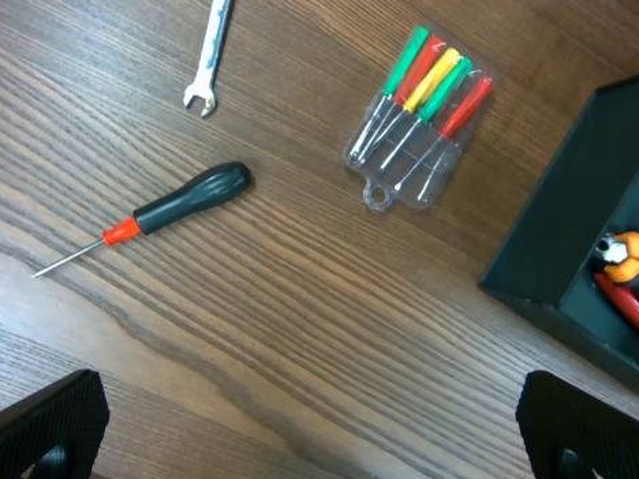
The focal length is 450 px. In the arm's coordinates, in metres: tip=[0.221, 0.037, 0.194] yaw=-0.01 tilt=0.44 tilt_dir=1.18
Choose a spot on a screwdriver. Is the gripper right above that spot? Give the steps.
Screwdriver: at (216, 186)
Spot straight below the gripper: (261, 269)
Offset right in the picture ~ -0.029 m
Offset up in the picture ~ 0.055 m
Picture right, in the arm's axes = (cos(yaw), sin(yaw)) = (cos(-0.01), sin(-0.01)) = (1.000, -0.010)
Picture up, in the arm's axes = (-sin(yaw), cos(yaw)) = (0.010, 1.000)
Move = offset right * picture right + offset up * picture up = -0.029 * (1.000, -0.010) + 0.055 * (0.010, 1.000) = (-0.028, 0.055) m
Target = tip + move = (0.221, 0.037) + (-0.028, 0.055) = (0.193, 0.092) m
Length of the move = sqrt((-0.028)**2 + 0.055**2) = 0.062 m
Lined up (within 0.02 m)? 0.062 >= 0.02, so no
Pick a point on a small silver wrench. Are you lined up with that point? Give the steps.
Small silver wrench: at (198, 89)
Spot straight below the gripper: (261, 269)
Offset right in the picture ~ -0.041 m
Offset up in the picture ~ 0.118 m
Picture right, in the arm's axes = (cos(yaw), sin(yaw)) = (cos(-0.01), sin(-0.01)) = (1.000, -0.010)
Picture up, in the arm's axes = (-sin(yaw), cos(yaw)) = (0.010, 1.000)
Move = offset right * picture right + offset up * picture up = -0.041 * (1.000, -0.010) + 0.118 * (0.010, 1.000) = (-0.040, 0.118) m
Target = tip + move = (0.221, 0.037) + (-0.040, 0.118) = (0.181, 0.155) m
Length of the move = sqrt((-0.040)**2 + 0.118**2) = 0.125 m
Lined up (within 0.02 m)? 0.125 >= 0.02, so no
